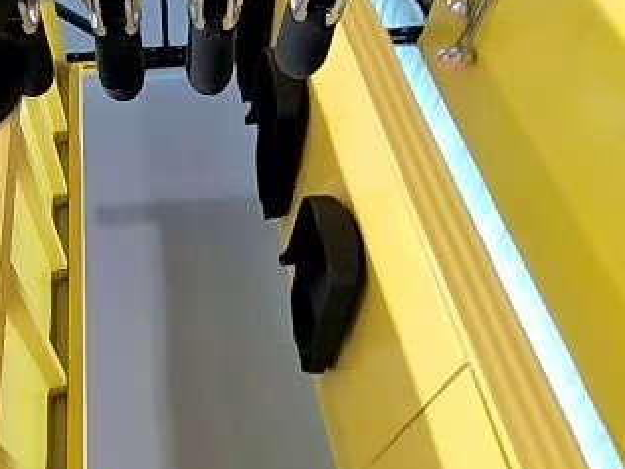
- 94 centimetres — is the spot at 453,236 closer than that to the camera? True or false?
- True
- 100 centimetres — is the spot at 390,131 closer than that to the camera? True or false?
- True
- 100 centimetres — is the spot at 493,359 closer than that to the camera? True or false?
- True
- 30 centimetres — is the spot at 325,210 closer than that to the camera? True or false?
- False
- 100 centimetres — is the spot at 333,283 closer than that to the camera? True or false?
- True
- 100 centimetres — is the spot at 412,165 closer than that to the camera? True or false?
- True
